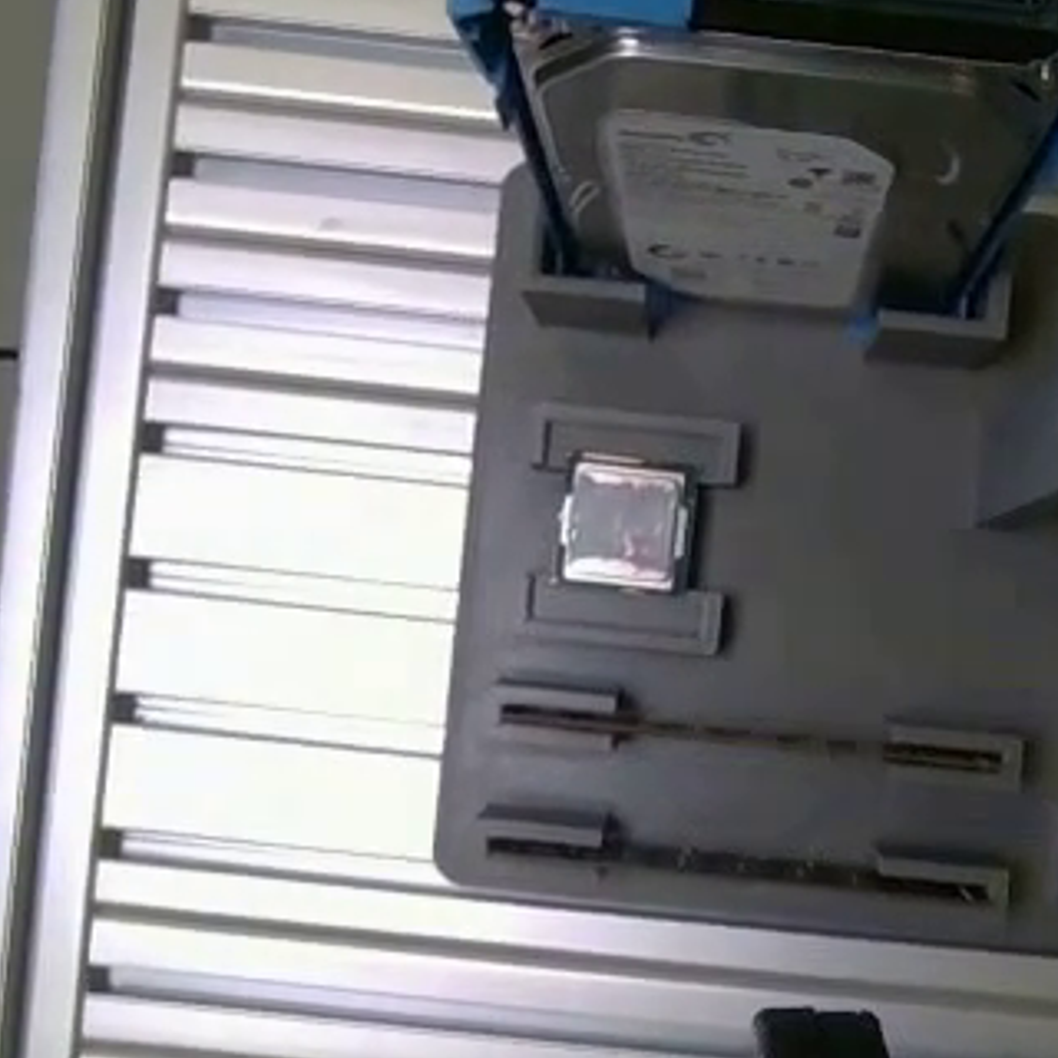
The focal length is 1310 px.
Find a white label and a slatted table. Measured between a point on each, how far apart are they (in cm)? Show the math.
White label: at (778, 170), depth ≈ 26.8 cm
Slatted table: at (259, 504), depth ≈ 37.5 cm
Gap in the image plane ≈ 15.6 cm
Depth gap = 37.5 − 26.8 = 10.7 cm
Total distance = √(gap in the image plane² + depth gap²) = √(15.6² + 10.7²) = 18.9 cm
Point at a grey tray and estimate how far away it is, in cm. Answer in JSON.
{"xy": [828, 567], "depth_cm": 36.9}
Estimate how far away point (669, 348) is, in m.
0.367
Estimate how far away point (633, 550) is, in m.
0.358
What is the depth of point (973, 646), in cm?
37.0
